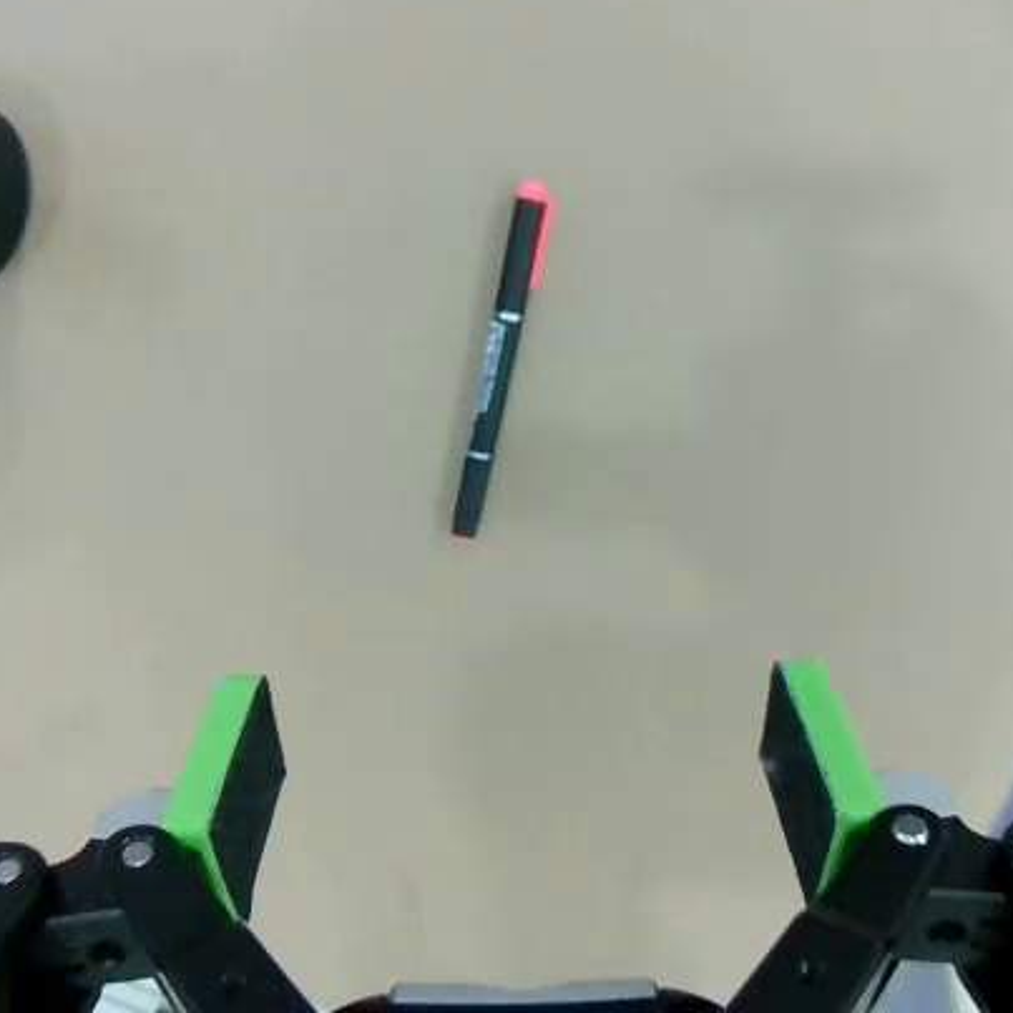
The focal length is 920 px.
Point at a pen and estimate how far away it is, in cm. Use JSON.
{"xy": [534, 207], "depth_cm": 31.5}
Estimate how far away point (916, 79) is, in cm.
30.9
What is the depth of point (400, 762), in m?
0.368
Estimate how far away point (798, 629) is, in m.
0.350
